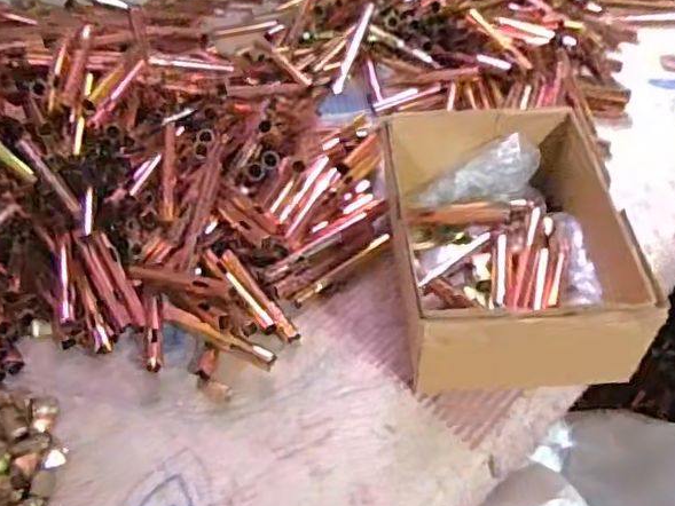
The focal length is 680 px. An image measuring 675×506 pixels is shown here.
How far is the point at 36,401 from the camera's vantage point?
1.306 ft

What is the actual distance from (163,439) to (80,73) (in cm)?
28.4

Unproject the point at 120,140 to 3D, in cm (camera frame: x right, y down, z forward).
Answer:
(-15.9, -8.3, 49.6)

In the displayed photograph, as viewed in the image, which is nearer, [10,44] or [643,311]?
[643,311]

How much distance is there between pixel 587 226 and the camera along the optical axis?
1.468ft

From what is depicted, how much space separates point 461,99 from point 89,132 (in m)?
0.304

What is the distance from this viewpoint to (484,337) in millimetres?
367

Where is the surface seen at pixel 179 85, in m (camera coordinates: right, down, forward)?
(-0.131, -0.139, 0.561)

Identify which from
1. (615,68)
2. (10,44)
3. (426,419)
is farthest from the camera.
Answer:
(615,68)

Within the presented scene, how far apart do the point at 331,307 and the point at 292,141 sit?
0.468ft

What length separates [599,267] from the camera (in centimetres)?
42.3

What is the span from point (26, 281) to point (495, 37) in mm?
414

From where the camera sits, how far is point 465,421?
40.4cm

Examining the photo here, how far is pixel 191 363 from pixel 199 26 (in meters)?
0.387

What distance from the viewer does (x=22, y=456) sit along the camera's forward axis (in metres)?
0.370

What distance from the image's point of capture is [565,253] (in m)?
0.447

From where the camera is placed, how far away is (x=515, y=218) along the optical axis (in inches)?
17.95

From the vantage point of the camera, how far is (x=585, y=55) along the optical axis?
0.594 meters

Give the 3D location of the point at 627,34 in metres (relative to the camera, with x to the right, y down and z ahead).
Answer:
(0.273, -0.206, 0.651)

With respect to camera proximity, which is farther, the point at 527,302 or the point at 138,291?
the point at 138,291

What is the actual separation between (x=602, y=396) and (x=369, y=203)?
1.438 ft

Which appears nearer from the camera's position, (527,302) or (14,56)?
(527,302)

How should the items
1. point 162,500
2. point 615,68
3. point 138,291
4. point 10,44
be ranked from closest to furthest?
1. point 162,500
2. point 138,291
3. point 10,44
4. point 615,68
